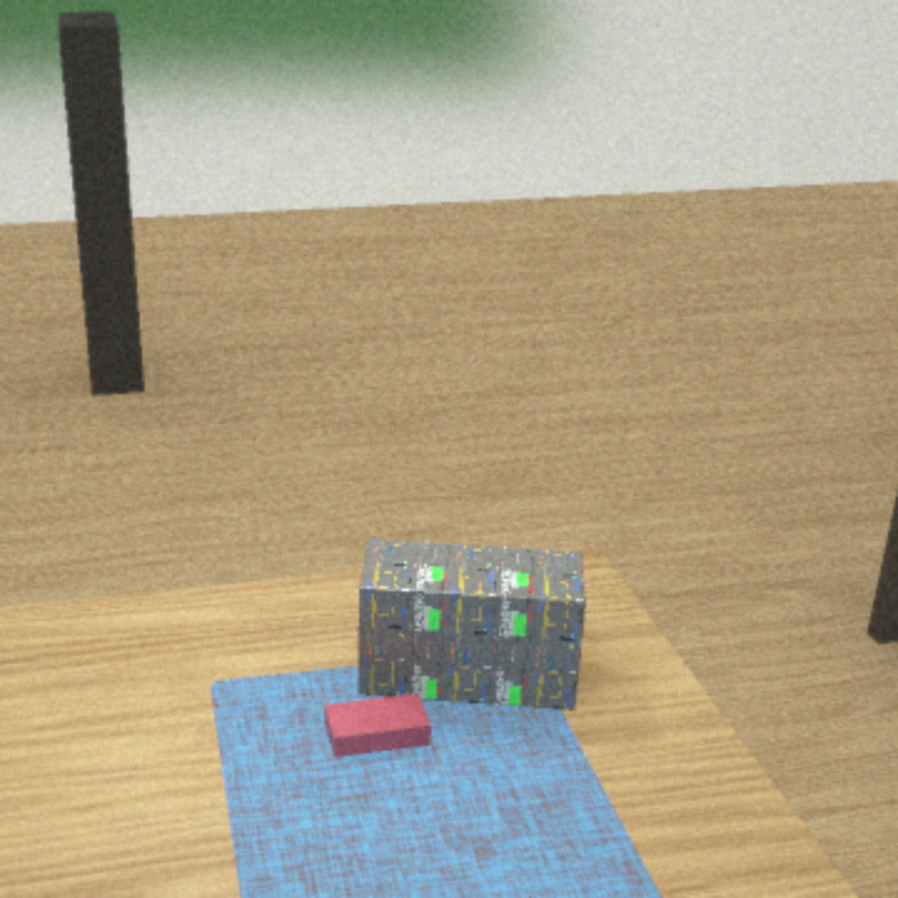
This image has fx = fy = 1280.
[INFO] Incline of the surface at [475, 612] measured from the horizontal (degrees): 90
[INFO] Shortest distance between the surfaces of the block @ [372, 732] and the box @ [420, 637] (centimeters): 2
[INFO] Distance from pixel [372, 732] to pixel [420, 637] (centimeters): 9
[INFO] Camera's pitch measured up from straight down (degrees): 64
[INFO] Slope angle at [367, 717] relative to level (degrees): 0
